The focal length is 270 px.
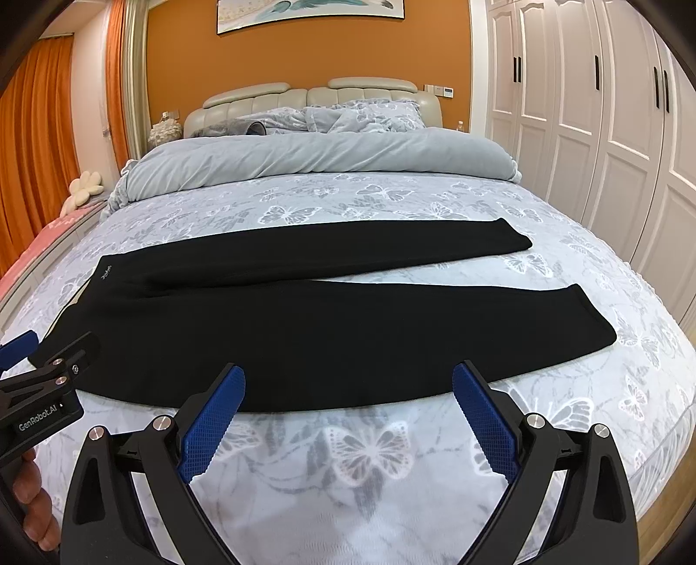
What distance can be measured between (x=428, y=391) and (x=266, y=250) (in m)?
0.303

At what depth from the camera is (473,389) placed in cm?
9.3

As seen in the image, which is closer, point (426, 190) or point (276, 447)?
point (276, 447)

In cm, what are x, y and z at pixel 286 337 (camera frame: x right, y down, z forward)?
(-6.5, 4.6, 26.9)

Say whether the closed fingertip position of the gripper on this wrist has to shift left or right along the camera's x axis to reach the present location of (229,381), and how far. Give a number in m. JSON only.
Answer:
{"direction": "left", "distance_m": 0.051}

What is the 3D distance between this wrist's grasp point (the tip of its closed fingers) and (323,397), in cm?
10.7

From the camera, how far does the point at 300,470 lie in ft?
0.561

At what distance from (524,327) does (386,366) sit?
0.579 ft

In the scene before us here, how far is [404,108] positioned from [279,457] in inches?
67.05

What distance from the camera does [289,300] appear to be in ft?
1.026

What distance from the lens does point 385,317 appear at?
0.288 metres

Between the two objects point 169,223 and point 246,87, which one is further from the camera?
point 246,87

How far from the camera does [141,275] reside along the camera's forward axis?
31.8 centimetres

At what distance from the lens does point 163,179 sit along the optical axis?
33.03 inches

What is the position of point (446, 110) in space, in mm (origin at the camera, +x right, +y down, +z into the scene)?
(779, -1471, 1721)

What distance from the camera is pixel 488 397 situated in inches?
3.29

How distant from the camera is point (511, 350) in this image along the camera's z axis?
246mm

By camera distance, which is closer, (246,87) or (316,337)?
(316,337)

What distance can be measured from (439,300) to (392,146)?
723 mm

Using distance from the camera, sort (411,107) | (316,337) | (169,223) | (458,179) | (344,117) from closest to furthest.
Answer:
1. (316,337)
2. (169,223)
3. (458,179)
4. (344,117)
5. (411,107)

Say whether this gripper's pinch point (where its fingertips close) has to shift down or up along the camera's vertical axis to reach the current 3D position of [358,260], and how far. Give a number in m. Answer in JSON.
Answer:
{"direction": "up", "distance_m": 0.080}

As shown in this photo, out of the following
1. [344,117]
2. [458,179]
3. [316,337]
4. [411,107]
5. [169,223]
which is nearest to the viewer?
[316,337]

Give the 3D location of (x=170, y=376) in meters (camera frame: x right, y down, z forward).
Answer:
(-0.186, 0.087, 0.225)

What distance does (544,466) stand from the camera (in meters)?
0.047

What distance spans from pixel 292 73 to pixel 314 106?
418 millimetres

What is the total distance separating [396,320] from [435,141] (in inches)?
31.65

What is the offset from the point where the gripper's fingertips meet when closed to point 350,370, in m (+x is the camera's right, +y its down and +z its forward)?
(0.000, 0.034, 0.110)
